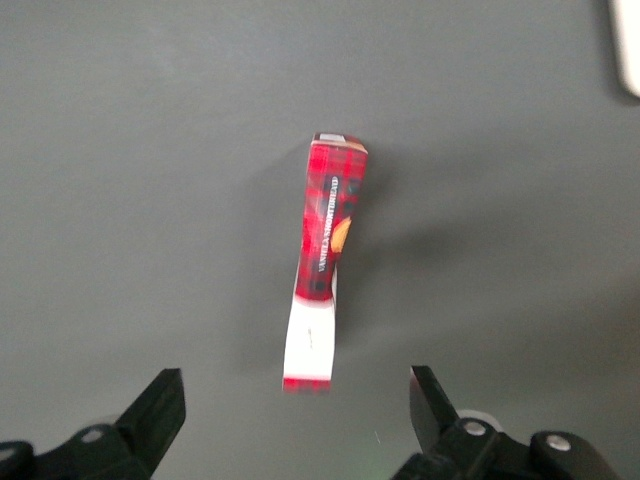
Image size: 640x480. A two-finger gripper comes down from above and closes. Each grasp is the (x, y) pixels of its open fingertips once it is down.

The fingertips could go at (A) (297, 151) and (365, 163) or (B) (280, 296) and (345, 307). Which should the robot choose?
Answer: B

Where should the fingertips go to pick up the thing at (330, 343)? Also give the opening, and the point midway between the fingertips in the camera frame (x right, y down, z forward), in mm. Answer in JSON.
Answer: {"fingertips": [[284, 261], [348, 268]], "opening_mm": 55, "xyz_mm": [-5, 17, 334]}

